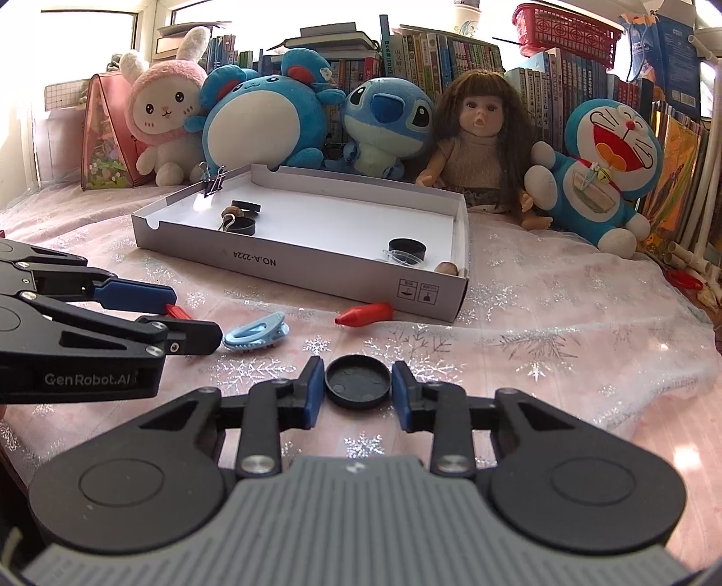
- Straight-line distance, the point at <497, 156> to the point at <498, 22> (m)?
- 0.384 metres
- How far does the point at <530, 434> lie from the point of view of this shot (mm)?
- 61 millimetres
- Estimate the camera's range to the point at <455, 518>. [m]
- 0.042 metres
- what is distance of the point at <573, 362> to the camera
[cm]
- 17.7 centimetres
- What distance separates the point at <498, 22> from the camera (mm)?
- 494 millimetres
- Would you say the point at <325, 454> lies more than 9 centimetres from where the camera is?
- yep
